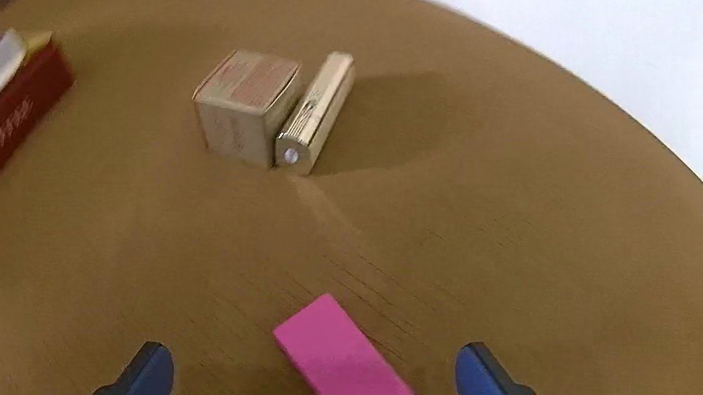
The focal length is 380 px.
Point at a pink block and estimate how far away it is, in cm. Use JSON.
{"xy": [345, 376], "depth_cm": 14.7}
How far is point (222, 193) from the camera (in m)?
0.214
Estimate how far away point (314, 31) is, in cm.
29.0
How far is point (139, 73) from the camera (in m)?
0.268
